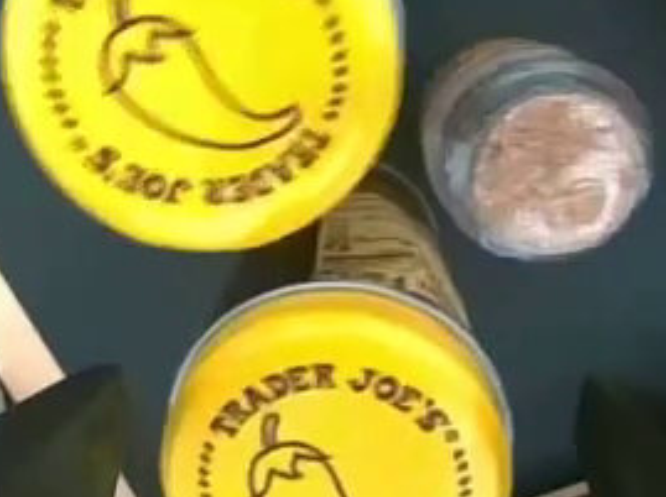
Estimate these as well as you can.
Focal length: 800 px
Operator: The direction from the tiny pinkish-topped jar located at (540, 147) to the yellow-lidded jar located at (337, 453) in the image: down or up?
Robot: down
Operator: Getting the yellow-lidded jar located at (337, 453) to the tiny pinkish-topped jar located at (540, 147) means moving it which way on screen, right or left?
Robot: right
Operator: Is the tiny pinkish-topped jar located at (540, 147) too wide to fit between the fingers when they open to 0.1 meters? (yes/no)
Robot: no
